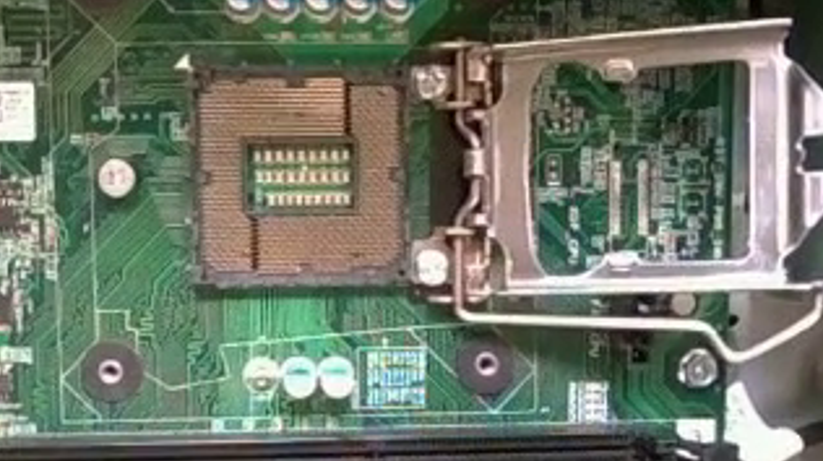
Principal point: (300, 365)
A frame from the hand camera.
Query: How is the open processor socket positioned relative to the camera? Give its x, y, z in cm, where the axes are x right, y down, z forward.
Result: (0.0, -3.6, 20.1)
